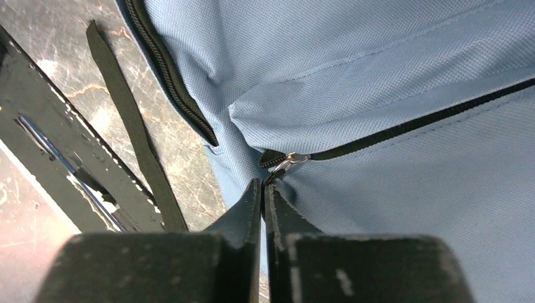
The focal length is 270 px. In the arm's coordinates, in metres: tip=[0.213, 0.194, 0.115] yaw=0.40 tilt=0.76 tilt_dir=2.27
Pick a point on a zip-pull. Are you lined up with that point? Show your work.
Zip-pull: pixel (286, 163)
Spot straight below the gripper: (296, 151)
Offset right in the picture: about 0.012 m, after correcting for the viewing angle (in raw pixels, the point is left of the landing spot)
Offset up in the picture: about 0.010 m, after correcting for the viewing angle (in raw pixels, the point is below the landing spot)
Picture right, in the arm's axes = (cos(yaw), sin(yaw)) = (cos(0.40), sin(0.40)) = (0.921, 0.389)
Picture up, in the arm's axes = (-sin(yaw), cos(yaw)) = (-0.389, 0.921)
Move = offset right * picture right + offset up * picture up = 0.012 * (0.921, 0.389) + 0.010 * (-0.389, 0.921) = (0.007, 0.014) m
New position = tip + move = (0.213, 0.194) + (0.007, 0.014) = (0.220, 0.208) m
Distance to move = sqrt(0.007^2 + 0.014^2) = 0.016 m
Lined up (within 0.02 m)? 0.016 < 0.02, so yes
